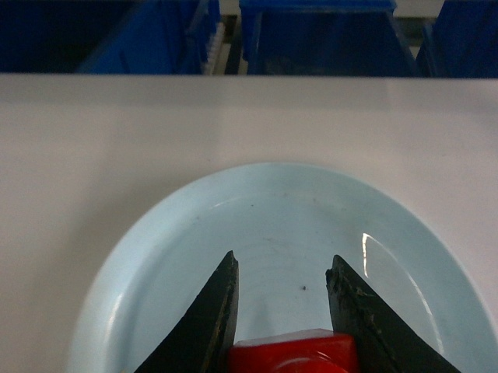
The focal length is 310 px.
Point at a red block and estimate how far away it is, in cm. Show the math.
Position in the image: (295, 354)
Edge pixels: (229, 352), (355, 352)
Size in pixels = 355 - 229 = 126 px
Physical size ≈ 3.1 cm
Depth = focal length × physical size / size in pixels = 310 × 3.1 / 126 = 7.6 cm
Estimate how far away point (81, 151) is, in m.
0.223
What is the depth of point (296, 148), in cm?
21.6
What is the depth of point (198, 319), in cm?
7.0
